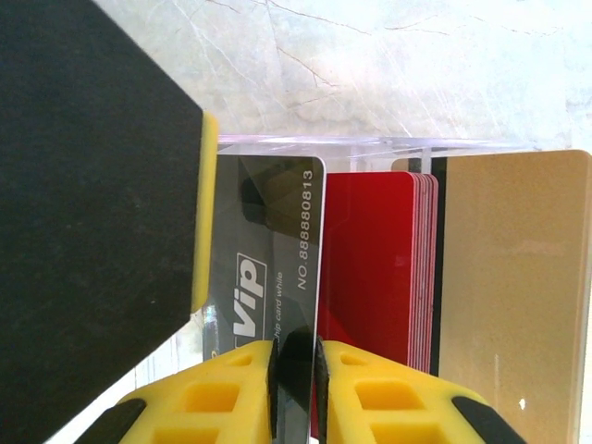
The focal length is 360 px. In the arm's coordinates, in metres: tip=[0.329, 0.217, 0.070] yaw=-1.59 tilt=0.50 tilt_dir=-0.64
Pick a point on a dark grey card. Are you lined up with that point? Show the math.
Dark grey card: at (268, 207)
Where the gripper would land: (297, 360)
Gap right in the image ≈ -0.007 m
Gap up in the image ≈ 0.040 m
Image right, in the arm's axes = (cos(yaw), sin(yaw)) = (cos(-1.59), sin(-1.59)) = (-0.019, -1.000)
Image up, in the arm's axes = (-sin(yaw), cos(yaw)) = (1.000, -0.019)
Move = gap right · image right + gap up · image up = -0.007 · (-0.019, -1.000) + 0.040 · (1.000, -0.019) = (0.040, 0.006) m
Goal = tip + move = (0.329, 0.217) + (0.040, 0.006) = (0.369, 0.223) m
Length of the move = √(0.040² + 0.006²) = 0.040 m
Lined up (within 0.02 m)? 0.040 ≥ 0.02, so no
